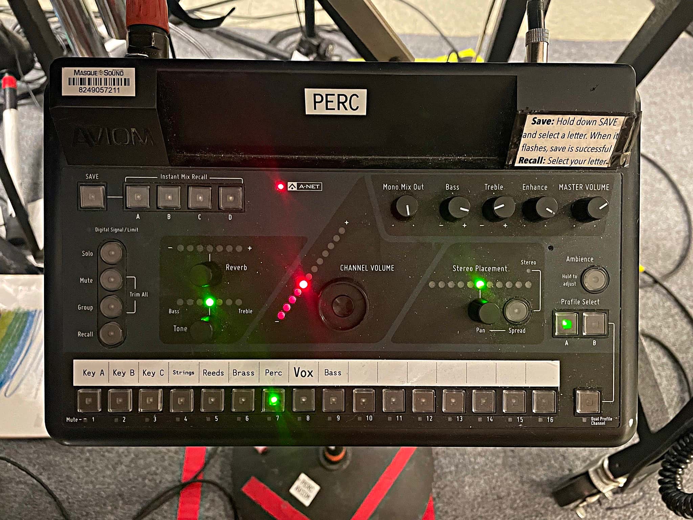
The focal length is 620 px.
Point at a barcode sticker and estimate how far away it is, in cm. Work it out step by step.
Position in the image: (97, 81)
Edge pixels: (62, 81), (134, 81)
Span in the image = 134 - 62 = 72 px
Actual span ~ 3.1 cm
Distance from the camera = focal length * actual span / span in the image = 620 * 3.1 / 72 = 26.7 cm
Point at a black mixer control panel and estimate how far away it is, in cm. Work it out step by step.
Position in the image: (337, 267)
Edge pixels: (50, 251), (636, 280)
Span in the image = sqrt((636 - 50)**2 + (280 - 251)**2) = 587 px
Actual span ~ 27.6 cm
Distance from the camera = focal length * actual span / span in the image = 620 * 27.6 / 587 = 29.2 cm
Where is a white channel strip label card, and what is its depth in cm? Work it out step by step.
Position in the image: (312, 373)
Edge pixels: (73, 369), (558, 373)
Span in the image = sqrt((558 - 73)**2 + (373 - 369)**2) = 485 px
Actual span ~ 22.9 cm
Distance from the camera = focal length * actual span / span in the image = 620 * 22.9 / 485 = 29.3 cm
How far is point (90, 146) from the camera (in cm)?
28.1
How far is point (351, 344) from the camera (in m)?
0.294
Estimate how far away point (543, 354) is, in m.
0.293
